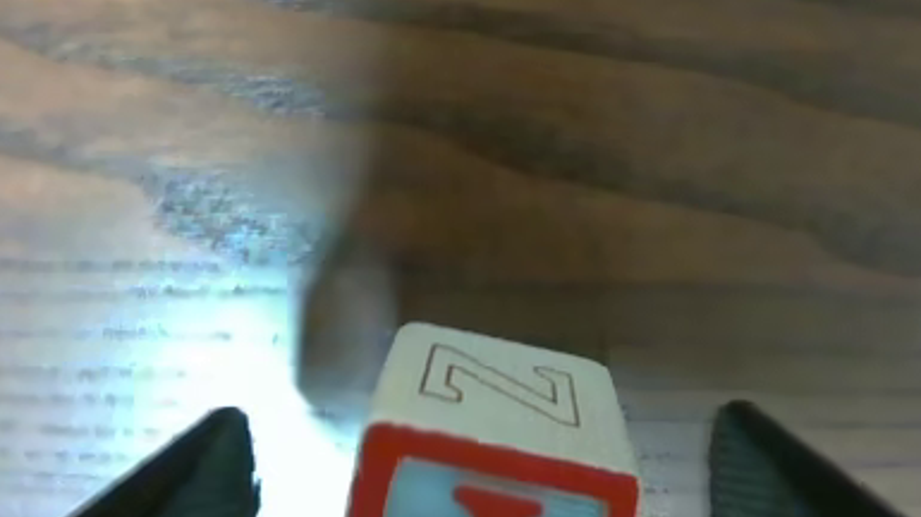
Q1. I need the distance from the fingertips to the cube at (491, 506). [centimetres] Answer in JSON.
A1. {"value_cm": 1.6}

